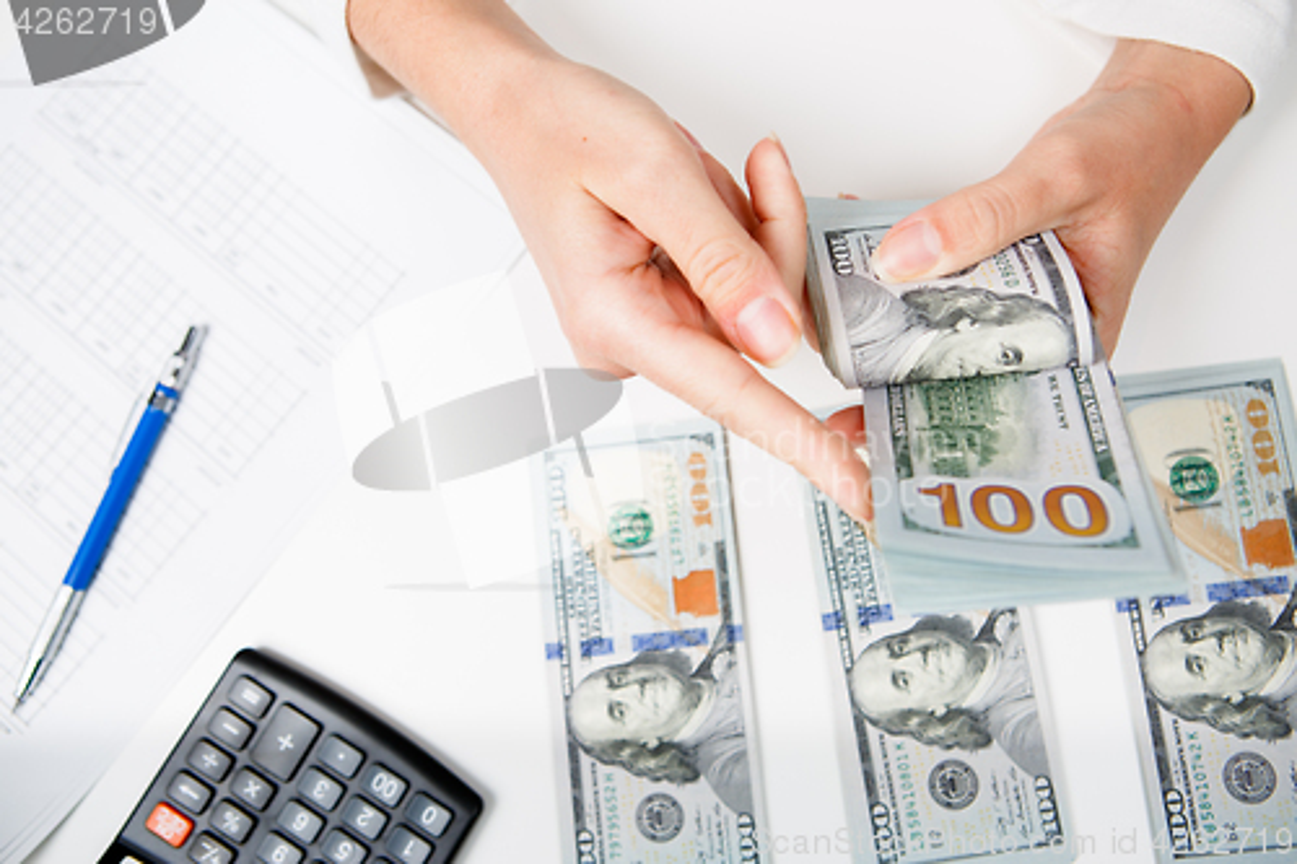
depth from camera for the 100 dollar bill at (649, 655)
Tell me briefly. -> About 12 inches.
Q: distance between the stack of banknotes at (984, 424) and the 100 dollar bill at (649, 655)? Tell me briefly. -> The distance is about 5 inches.
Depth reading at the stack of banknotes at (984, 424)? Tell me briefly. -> I'd say 11 inches.
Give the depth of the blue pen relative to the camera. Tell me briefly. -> Close to 12 inches.
